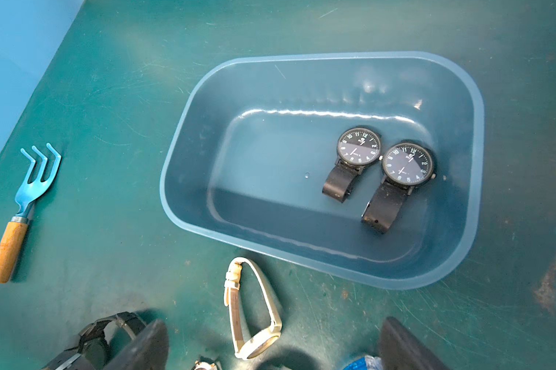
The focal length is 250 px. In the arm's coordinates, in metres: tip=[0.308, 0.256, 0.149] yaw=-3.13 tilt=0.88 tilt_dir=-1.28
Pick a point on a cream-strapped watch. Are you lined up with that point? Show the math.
Cream-strapped watch: at (251, 347)
Going straight down, the gripper lands at: (316, 320)
Gap right in the image ~ -0.047 m
Gap up in the image ~ -0.018 m
Image right, in the arm's axes = (cos(yaw), sin(yaw)) = (cos(-3.13), sin(-3.13)) = (-1.000, -0.012)
Image up, in the arm's axes = (-sin(yaw), cos(yaw)) = (0.012, -1.000)
Move = gap right * image right + gap up * image up = -0.047 * (-1.000, -0.012) + (-0.018) * (0.012, -1.000) = (0.047, 0.019) m
New position = tip + move = (0.308, 0.256) + (0.047, 0.019) = (0.355, 0.275) m
Length of the move = sqrt(0.047**2 + 0.019**2) = 0.051 m
Lined up (within 0.02 m)? 0.051 >= 0.02, so no
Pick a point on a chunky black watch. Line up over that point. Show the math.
Chunky black watch: at (359, 146)
Going straight down, the gripper lands at: (316, 320)
Gap right in the image ~ 0.054 m
Gap up in the image ~ 0.142 m
Image right, in the arm's axes = (cos(yaw), sin(yaw)) = (cos(-3.13), sin(-3.13)) = (-1.000, -0.012)
Image up, in the arm's axes = (-sin(yaw), cos(yaw)) = (0.012, -1.000)
Move = gap right * image right + gap up * image up = 0.054 * (-1.000, -0.012) + 0.142 * (0.012, -1.000) = (-0.052, -0.143) m
New position = tip + move = (0.308, 0.256) + (-0.052, -0.143) = (0.256, 0.113) m
Length of the move = sqrt((-0.052)**2 + (-0.143)**2) = 0.152 m
Lined up to begin with (within 0.02 m)? 0.152 >= 0.02, so no
